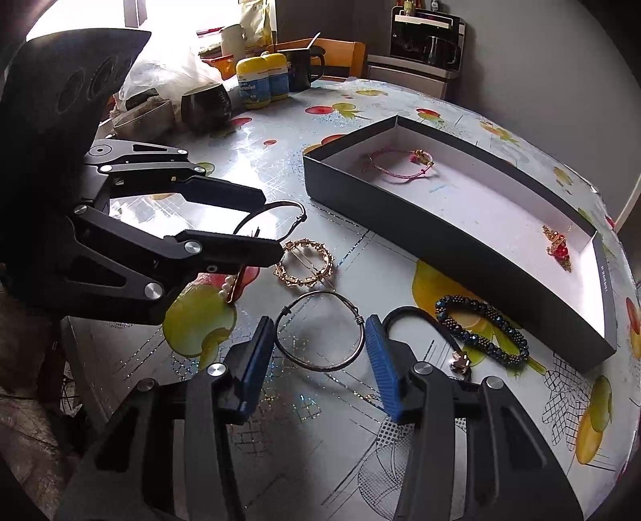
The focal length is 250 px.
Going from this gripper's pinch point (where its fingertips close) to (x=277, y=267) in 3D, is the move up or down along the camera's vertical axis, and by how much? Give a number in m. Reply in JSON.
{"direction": "up", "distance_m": 0.034}

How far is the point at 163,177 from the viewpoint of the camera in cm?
12.6

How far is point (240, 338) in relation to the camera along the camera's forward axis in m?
0.134

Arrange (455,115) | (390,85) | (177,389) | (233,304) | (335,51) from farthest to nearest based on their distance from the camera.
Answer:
(335,51) → (390,85) → (455,115) → (233,304) → (177,389)

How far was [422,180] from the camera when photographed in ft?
0.743

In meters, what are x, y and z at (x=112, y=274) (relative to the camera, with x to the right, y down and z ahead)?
(-0.073, 0.004, 0.066)

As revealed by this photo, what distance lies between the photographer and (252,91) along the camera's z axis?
37.7 centimetres

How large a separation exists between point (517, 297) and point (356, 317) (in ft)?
0.355

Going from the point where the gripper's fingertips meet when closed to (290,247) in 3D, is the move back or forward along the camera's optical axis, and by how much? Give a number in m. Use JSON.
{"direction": "forward", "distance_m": 0.044}

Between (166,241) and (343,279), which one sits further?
(343,279)

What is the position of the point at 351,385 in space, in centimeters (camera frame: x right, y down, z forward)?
(1.8, 6.4, 11.7)

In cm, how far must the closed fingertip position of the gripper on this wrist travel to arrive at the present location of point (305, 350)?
1.4

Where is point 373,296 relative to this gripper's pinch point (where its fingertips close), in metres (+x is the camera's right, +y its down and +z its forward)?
(0.034, -0.016, 0.021)

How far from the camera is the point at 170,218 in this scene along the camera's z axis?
20.6cm

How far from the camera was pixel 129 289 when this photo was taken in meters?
0.066

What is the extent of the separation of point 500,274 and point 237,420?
155 mm

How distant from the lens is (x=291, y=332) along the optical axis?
13.7 cm

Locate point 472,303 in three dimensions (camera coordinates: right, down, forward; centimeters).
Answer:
(10.2, 2.7, 13.7)

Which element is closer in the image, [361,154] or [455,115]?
[361,154]

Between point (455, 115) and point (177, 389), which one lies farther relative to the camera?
point (455, 115)

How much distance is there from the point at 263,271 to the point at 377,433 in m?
0.123

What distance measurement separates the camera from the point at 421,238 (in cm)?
15.4

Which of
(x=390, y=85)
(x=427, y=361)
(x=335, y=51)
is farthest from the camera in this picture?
(x=335, y=51)

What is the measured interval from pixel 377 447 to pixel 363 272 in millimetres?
109

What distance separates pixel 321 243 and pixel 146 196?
0.738ft

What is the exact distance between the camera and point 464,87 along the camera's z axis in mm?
896

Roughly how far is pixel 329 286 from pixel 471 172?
0.224 m
